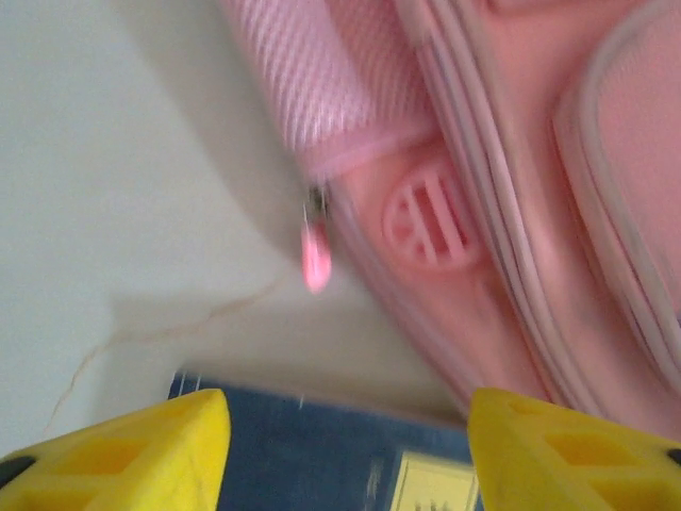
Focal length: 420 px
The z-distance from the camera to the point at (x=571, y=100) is 12 cm.
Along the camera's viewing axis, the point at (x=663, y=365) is 12 cm out.
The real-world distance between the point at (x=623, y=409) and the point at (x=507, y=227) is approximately 7 cm.
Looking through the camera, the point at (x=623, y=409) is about 13 cm away.
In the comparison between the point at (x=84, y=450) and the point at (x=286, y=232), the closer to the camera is the point at (x=84, y=450).
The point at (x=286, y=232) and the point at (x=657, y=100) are 12 cm apart.
